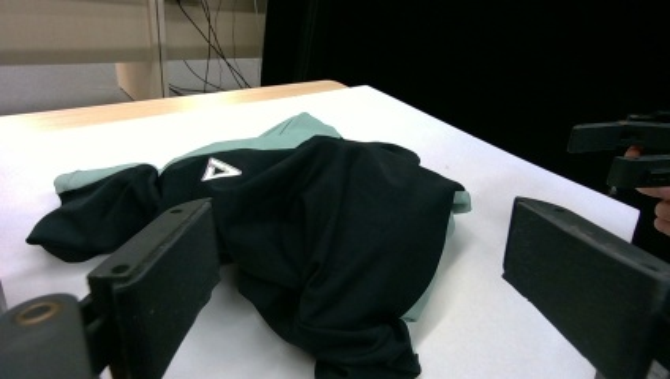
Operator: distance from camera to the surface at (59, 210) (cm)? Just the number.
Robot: 23.8
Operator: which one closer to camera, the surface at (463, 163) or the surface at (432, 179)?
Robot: surface at (432, 179)
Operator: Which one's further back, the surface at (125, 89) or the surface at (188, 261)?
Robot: surface at (125, 89)
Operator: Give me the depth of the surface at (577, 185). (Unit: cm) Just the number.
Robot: 51.5
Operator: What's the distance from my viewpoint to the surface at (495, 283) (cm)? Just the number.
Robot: 31.7
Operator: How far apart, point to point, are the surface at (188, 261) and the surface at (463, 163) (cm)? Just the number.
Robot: 49.2
